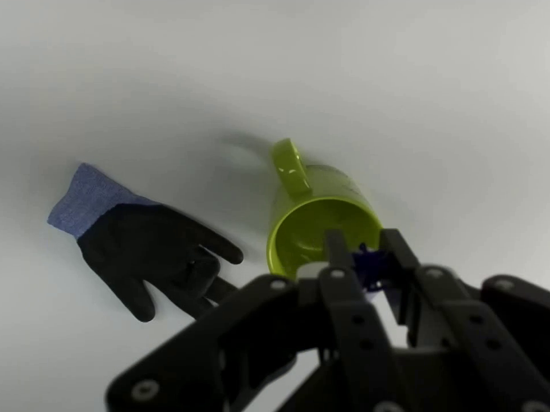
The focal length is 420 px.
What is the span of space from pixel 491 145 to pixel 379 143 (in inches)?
3.85

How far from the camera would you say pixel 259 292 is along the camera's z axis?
0.12 meters

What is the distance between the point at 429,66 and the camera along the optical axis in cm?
34.1

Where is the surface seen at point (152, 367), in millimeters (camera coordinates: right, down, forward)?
(-26, 34, 90)

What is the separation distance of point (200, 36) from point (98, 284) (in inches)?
9.78

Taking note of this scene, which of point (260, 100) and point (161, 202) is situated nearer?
point (260, 100)

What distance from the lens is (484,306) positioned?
10.2 centimetres

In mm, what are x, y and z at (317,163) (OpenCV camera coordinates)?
(37, -37, 368)

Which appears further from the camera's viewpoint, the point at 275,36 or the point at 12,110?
the point at 12,110

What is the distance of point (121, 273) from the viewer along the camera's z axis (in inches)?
15.19

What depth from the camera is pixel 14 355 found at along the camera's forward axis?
43.9cm

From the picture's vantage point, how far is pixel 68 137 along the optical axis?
364 millimetres

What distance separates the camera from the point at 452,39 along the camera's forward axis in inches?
13.14

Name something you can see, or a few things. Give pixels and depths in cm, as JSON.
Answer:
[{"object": "dark blue cap", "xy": [369, 268], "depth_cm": 15.9}]

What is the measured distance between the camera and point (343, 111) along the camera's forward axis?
35.4cm

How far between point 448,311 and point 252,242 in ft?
0.98

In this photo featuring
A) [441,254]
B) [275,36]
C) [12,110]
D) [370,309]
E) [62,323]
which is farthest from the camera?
[62,323]

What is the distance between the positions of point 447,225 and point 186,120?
254 mm
